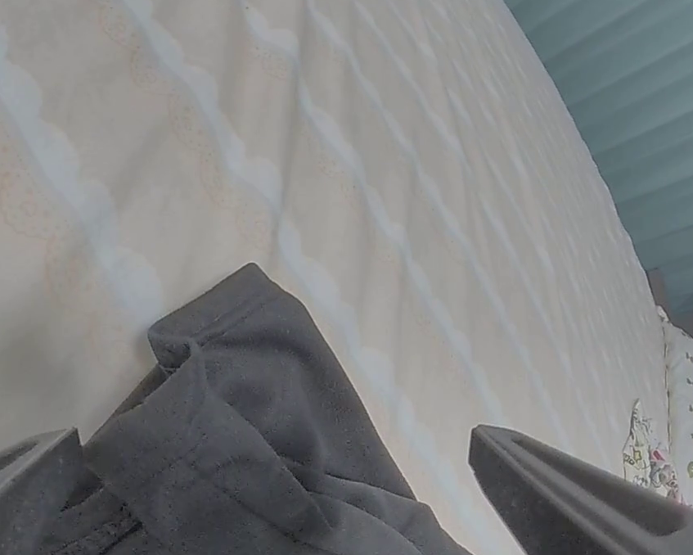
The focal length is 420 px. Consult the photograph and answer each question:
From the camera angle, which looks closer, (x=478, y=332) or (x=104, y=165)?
(x=104, y=165)

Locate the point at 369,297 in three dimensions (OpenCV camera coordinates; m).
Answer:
(0.012, 0.011, 0.230)

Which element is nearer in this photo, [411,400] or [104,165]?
[104,165]

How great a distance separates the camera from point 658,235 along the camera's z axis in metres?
1.530

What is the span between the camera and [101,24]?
0.145m

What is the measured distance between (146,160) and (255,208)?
0.175 ft

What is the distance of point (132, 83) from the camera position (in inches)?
5.98

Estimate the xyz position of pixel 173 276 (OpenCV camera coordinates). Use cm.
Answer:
(-6.4, 0.0, 14.9)

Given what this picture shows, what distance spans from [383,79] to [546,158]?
1.472 ft

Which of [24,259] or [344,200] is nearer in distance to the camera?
[24,259]

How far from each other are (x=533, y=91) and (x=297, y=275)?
0.779 metres

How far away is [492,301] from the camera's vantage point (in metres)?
0.344

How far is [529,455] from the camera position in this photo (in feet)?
0.288

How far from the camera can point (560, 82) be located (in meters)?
1.349

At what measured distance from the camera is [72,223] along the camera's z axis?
12.3 centimetres

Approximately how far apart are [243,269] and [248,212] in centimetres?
2.8

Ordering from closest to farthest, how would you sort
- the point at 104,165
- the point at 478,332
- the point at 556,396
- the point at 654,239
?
the point at 104,165 → the point at 478,332 → the point at 556,396 → the point at 654,239

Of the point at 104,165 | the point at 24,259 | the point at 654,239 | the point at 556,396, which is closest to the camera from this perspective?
the point at 24,259

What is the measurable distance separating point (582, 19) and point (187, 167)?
1.559 metres

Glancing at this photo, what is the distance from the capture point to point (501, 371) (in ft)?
1.076

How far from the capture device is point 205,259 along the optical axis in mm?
161

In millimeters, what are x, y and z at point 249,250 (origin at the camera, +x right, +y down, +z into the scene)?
(-41, -11, 178)

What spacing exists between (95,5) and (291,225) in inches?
5.48
